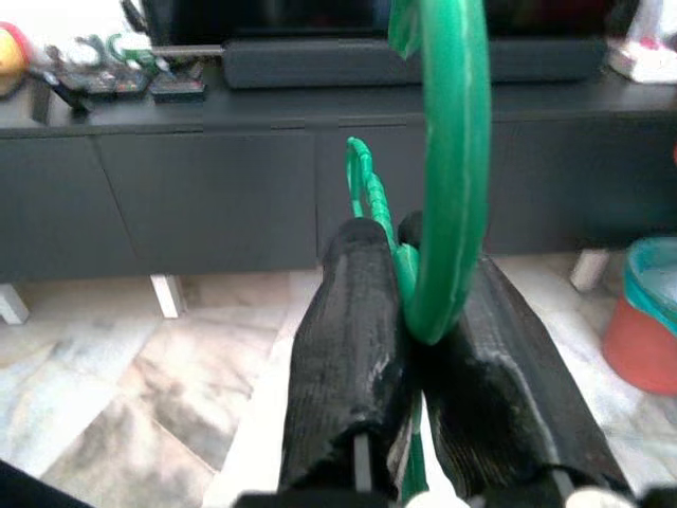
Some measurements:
Which has the lower depth value, point 567,481 or point 42,348?
point 567,481

i need the depth for point 236,380
In inches, please. Just the number.
38.0

closer one? point 584,328 / point 149,108
point 149,108

From this vantage point, how far off is point 50,436 in inches? Just the number.
33.5

What's the 3D distance point 584,328 to point 236,380 in inches? Just the number.
33.9

How far are point 149,108 and point 540,168 from each other in inches? Just the number.
29.8

Give an estimate of the distance between point 50,436 and point 567,481. In inches, please. Just the number.
42.1

What's the z-distance of point 540,168 from the camera in inches? Just the number.
33.0

